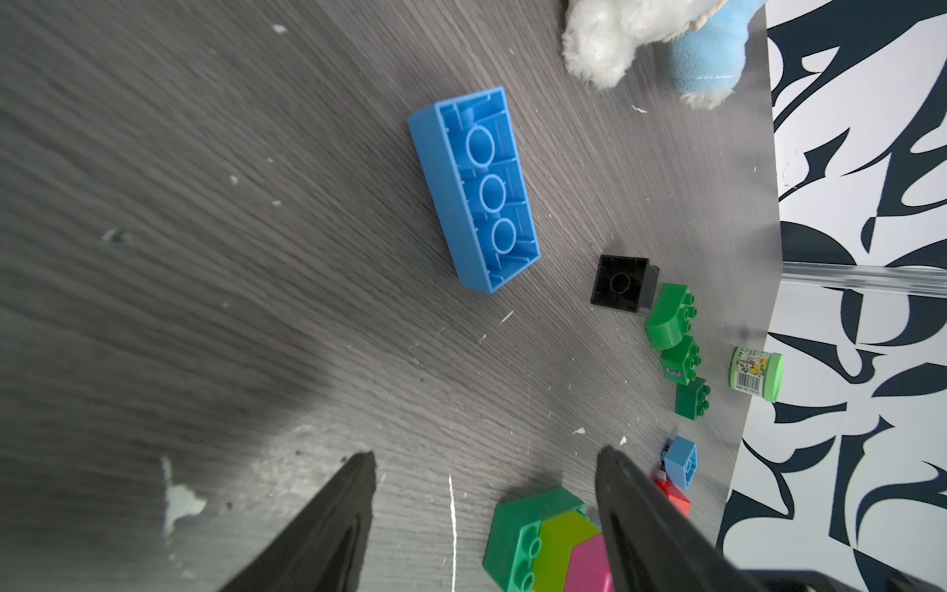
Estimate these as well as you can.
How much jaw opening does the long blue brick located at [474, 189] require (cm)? 4
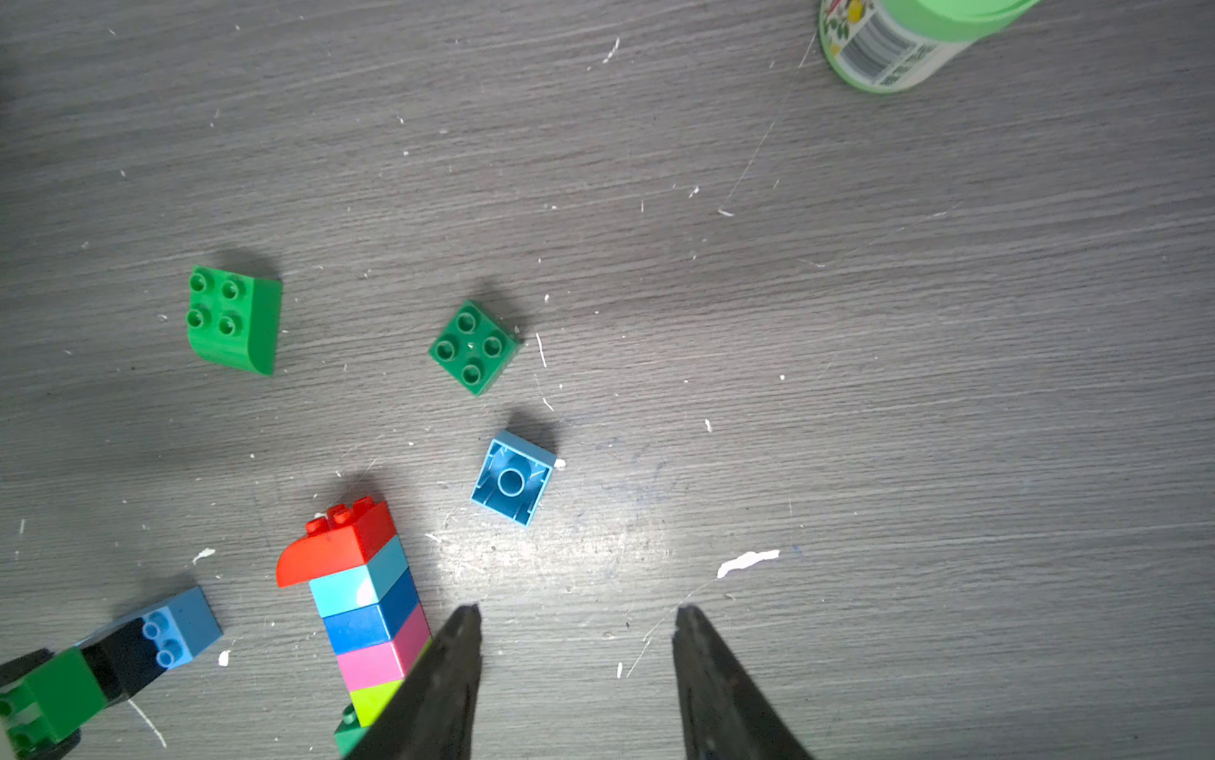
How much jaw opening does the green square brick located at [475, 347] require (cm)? 3
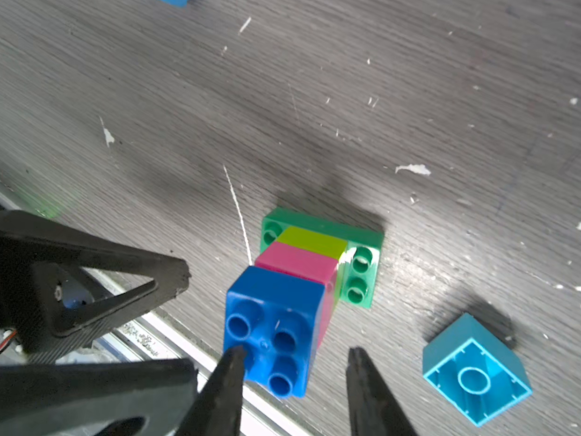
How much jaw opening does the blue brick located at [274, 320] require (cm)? 3
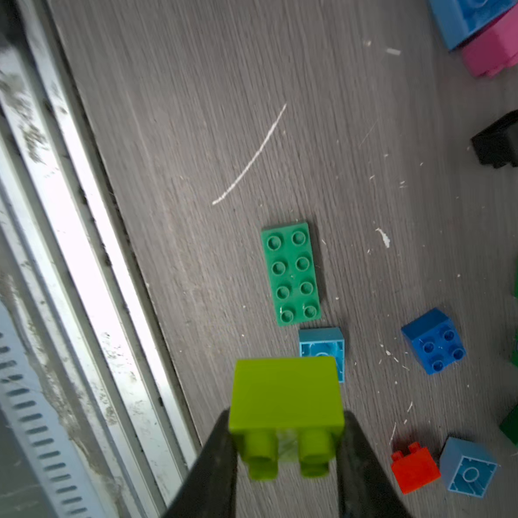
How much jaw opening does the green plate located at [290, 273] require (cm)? 3
